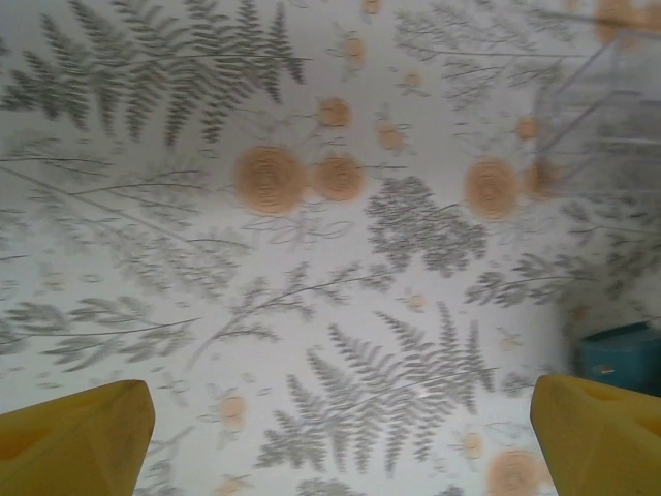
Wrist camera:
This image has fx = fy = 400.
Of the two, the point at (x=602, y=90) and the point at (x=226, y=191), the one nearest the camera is the point at (x=226, y=191).
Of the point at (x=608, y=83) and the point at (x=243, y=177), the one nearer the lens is the point at (x=243, y=177).
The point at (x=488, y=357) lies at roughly 26.5 centimetres from the camera.
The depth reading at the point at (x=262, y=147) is 23.2 centimetres.
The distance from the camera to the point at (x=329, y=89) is 24.4 centimetres.
